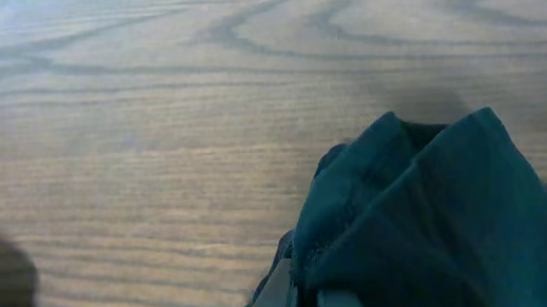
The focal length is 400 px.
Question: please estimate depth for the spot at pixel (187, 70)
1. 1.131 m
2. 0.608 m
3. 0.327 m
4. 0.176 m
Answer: 3

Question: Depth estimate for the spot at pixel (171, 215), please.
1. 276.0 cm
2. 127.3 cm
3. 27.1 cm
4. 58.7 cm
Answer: 3

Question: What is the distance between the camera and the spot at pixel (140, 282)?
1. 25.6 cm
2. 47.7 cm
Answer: 1

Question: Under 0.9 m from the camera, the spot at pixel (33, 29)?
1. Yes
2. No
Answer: 1

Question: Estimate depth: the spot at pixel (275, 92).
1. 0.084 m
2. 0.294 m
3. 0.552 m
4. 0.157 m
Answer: 2

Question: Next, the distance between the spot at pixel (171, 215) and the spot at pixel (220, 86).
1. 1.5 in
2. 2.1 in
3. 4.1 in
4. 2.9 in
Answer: 3

